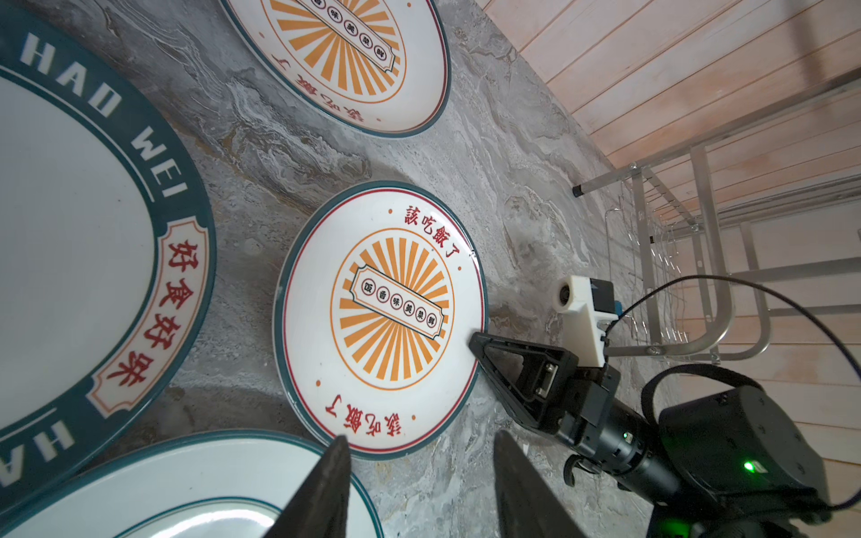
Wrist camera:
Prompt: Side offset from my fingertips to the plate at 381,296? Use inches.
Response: 1.1 inches to the left

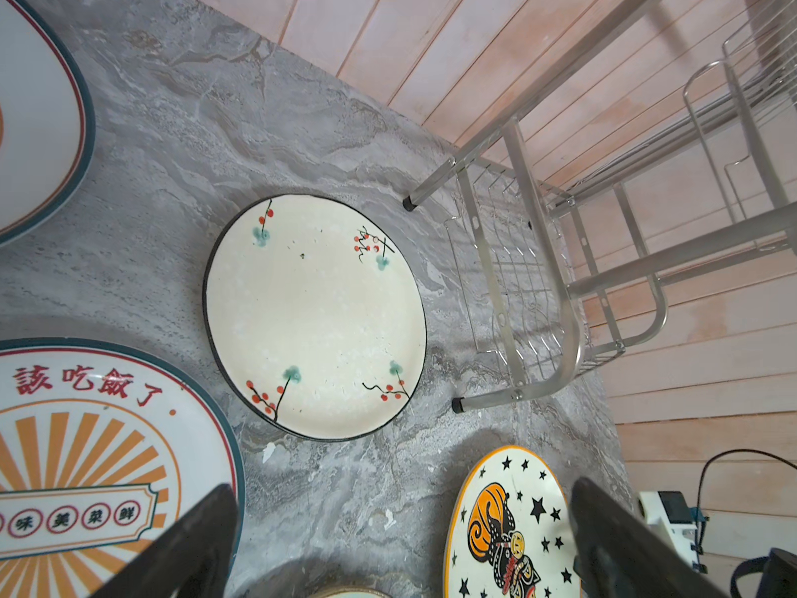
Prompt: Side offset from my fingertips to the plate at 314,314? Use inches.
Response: 2.8 inches to the left

